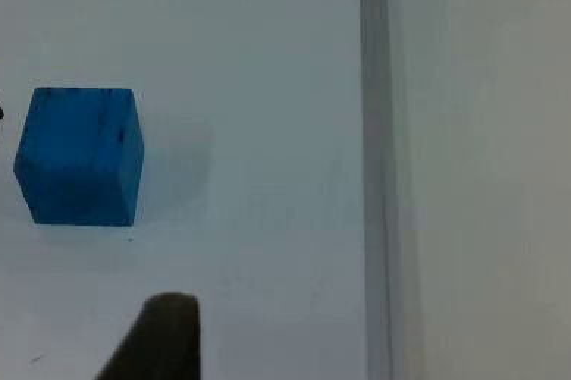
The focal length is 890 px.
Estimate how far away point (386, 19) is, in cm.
53.5
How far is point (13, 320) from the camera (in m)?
0.417
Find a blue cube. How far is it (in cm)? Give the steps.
Position in the image: (81, 151)
Edge pixels: (78, 88), (78, 225)
Apparent size = 225 - 88 = 137 px
Actual size ≈ 6.8 cm
Distance from the camera = focal length × actual size / apparent size = 890 × 6.8 / 137 = 44.2 cm
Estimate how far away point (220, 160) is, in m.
0.470
